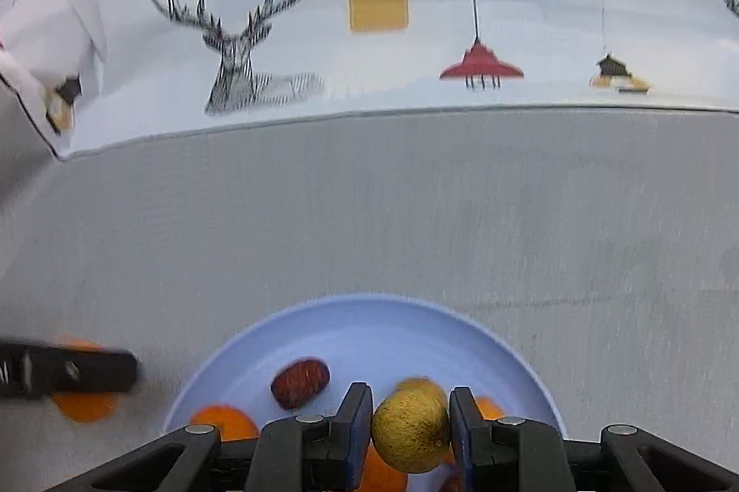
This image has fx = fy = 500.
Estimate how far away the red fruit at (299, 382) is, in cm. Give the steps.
Physical span ≈ 3.2 cm
Endpoints: (275, 399), (326, 365)
Apparent span = √((326 - 275)² + (399 - 365)²) = 61 px
Distance = focal length × physical span / apparent span = 500 × 3.2 / 61 = 26.2 cm
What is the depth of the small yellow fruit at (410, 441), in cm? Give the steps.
Physical span ≈ 2.3 cm
Endpoints: (410, 389), (410, 473)
Apparent span = 473 - 389 = 84 px
Distance = focal length × physical span / apparent span = 500 × 2.3 / 84 = 13.7 cm
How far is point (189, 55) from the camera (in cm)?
48.5
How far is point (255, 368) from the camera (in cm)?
26.9
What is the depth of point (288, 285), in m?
0.319
